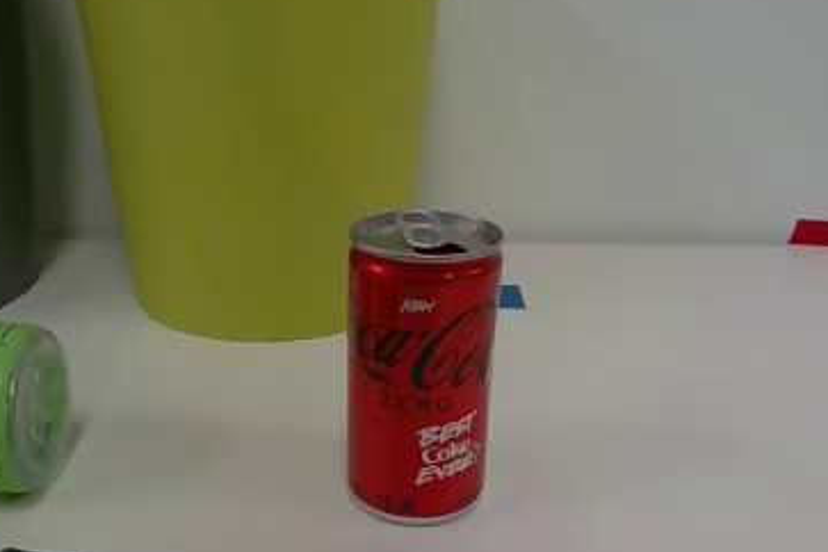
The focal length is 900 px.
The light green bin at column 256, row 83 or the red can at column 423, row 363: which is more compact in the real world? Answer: red can
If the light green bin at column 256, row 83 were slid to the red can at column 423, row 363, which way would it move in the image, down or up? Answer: down
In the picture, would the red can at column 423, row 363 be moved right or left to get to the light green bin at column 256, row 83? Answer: left
